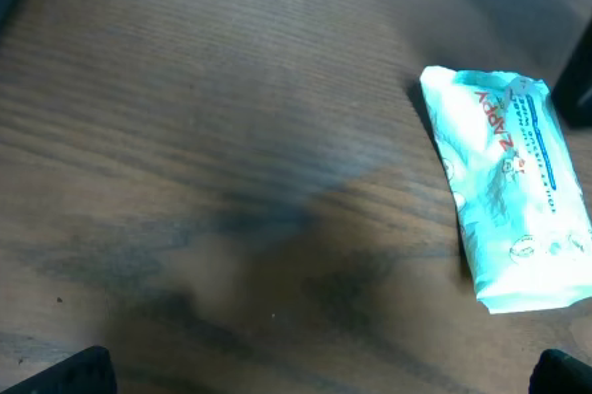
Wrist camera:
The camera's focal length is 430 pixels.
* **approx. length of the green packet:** 4.5 inches
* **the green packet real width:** 2.1 inches
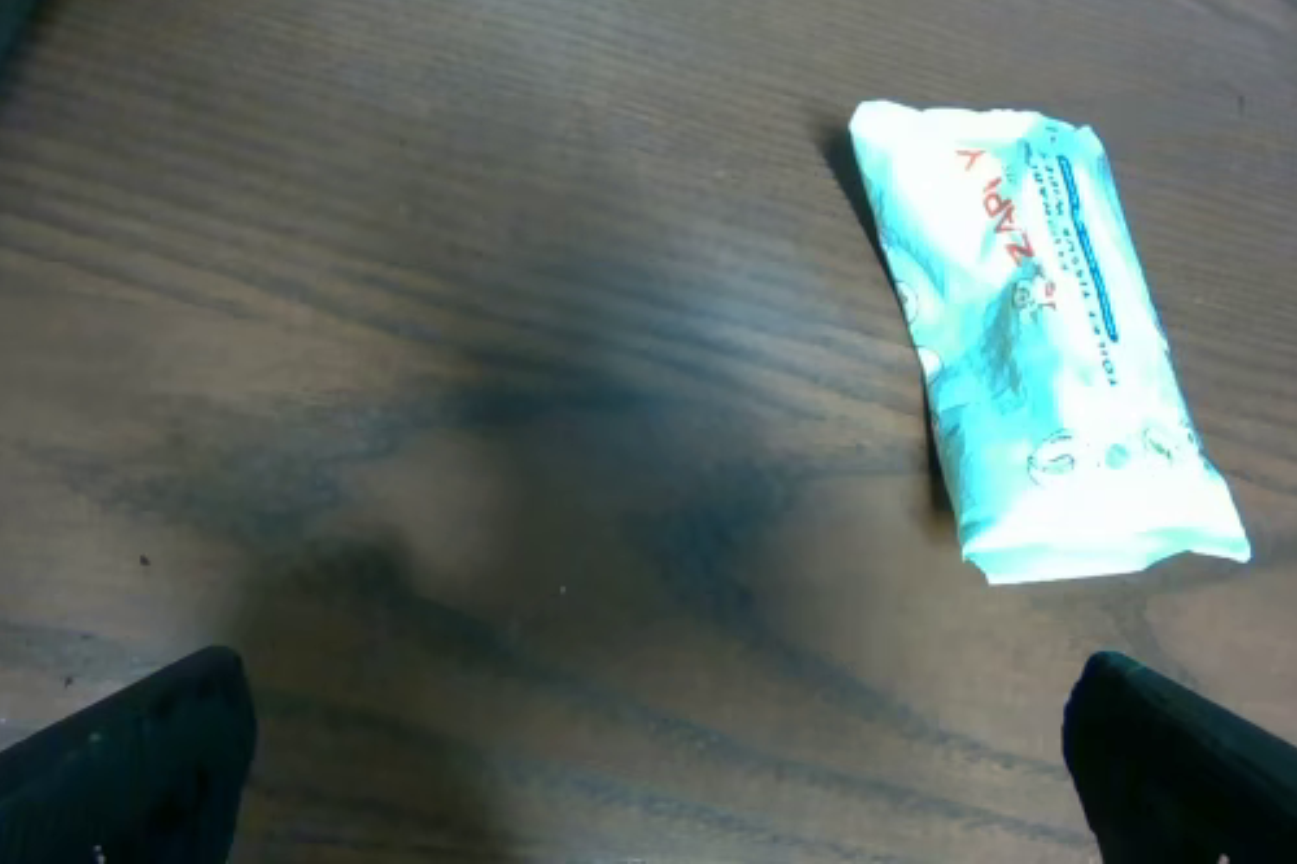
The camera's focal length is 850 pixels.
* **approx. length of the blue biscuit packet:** 4.4 inches
